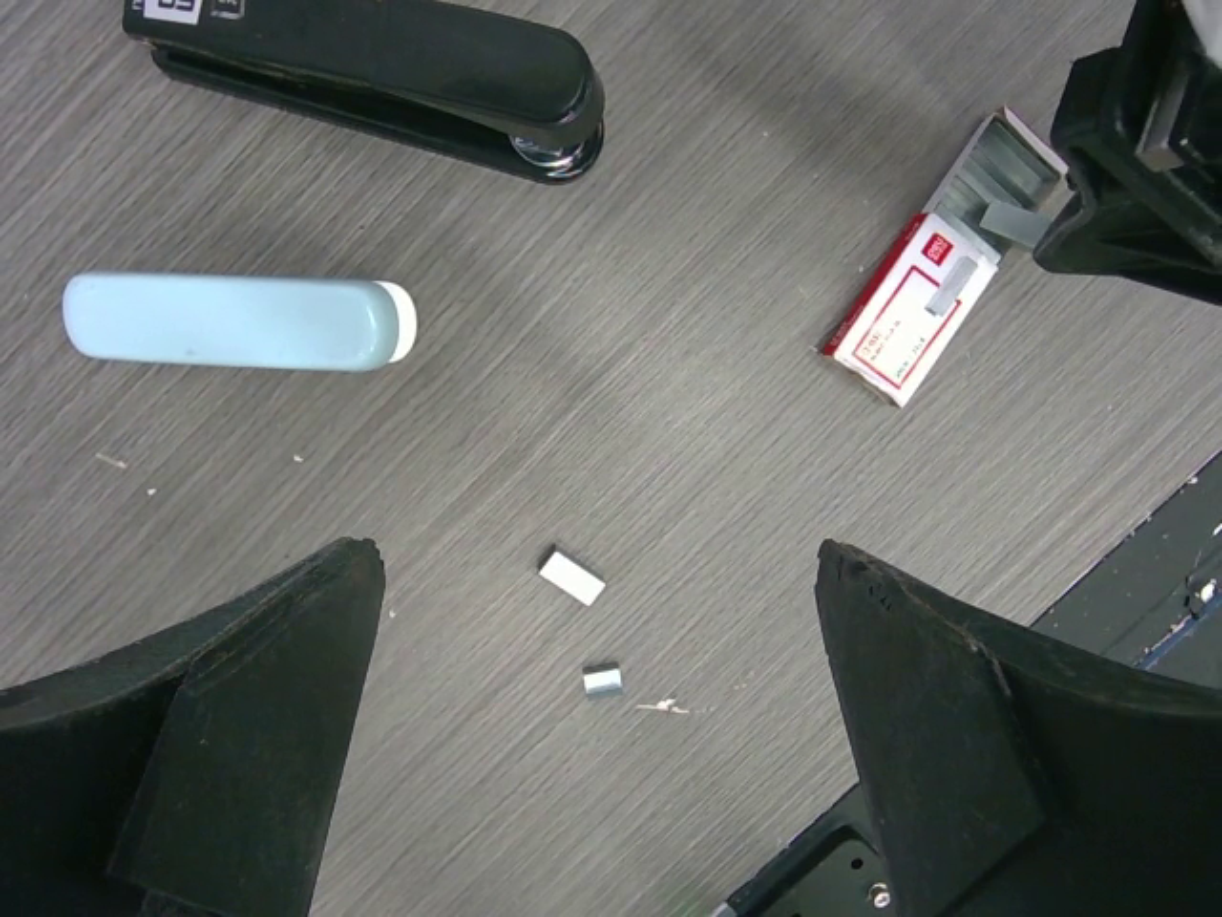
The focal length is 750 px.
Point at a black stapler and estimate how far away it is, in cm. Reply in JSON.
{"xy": [482, 86], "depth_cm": 21.0}
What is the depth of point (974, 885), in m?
0.086
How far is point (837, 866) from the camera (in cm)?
36.3
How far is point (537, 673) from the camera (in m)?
0.321
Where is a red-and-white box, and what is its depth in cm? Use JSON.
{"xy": [936, 272], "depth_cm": 29.5}
